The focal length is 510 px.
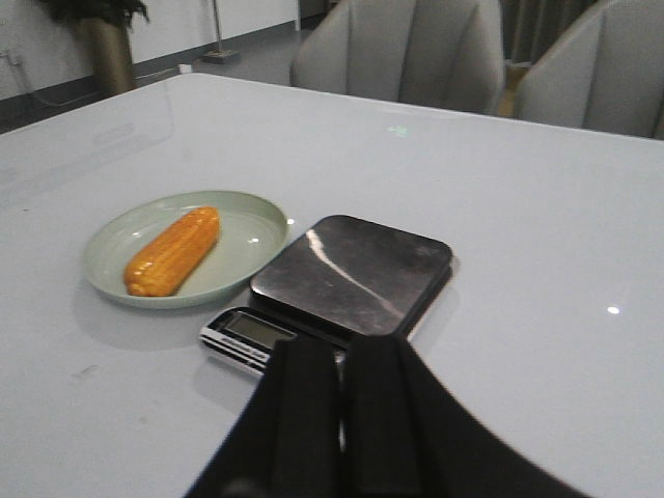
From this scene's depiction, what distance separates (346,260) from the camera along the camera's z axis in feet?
1.449

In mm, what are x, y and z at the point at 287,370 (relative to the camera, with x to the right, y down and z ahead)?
(-8, 25, 94)

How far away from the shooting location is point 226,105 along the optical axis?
951 millimetres

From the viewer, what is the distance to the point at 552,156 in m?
0.699

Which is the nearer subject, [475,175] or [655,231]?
[655,231]

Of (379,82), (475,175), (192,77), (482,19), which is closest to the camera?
(475,175)

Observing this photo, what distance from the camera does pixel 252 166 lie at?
714 mm

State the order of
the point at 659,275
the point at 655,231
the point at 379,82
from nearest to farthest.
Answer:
the point at 659,275 → the point at 655,231 → the point at 379,82

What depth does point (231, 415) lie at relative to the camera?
0.358m

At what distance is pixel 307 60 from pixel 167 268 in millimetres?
854

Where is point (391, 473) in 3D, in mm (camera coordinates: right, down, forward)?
(9, 33, 72)

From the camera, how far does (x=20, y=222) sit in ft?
1.986

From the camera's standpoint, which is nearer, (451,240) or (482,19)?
(451,240)

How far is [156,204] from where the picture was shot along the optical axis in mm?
572

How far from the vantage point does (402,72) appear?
3.949 feet

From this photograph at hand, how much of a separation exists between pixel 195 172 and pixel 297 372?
2.125 feet

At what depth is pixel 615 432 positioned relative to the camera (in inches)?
13.17

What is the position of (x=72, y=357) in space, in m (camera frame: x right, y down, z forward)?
(-0.206, 0.097, 0.413)

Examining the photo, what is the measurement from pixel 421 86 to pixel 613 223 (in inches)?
27.91

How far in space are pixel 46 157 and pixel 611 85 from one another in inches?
39.19

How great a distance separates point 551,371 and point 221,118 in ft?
2.264

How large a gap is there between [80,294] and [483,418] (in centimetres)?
37.1
